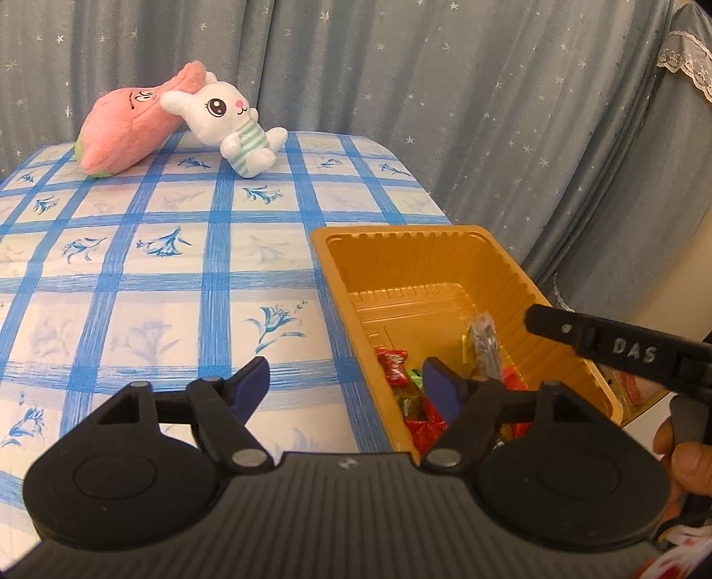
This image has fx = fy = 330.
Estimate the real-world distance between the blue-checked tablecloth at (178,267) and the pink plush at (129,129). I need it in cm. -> The straight-line distance between the blue-checked tablecloth at (178,267) and the pink plush at (129,129) is 24.1cm.
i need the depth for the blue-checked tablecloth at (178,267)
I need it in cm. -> The blue-checked tablecloth at (178,267) has a depth from the camera of 31.0cm.
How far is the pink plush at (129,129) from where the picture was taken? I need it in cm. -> Relative to the camera, the pink plush at (129,129) sits at a depth of 35.5cm.
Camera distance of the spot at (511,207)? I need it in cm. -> Seen from the camera, the spot at (511,207) lies at a depth of 99.1cm.
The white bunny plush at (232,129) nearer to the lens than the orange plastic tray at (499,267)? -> Nope.
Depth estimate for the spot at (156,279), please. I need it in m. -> The spot at (156,279) is at a depth of 0.291m.
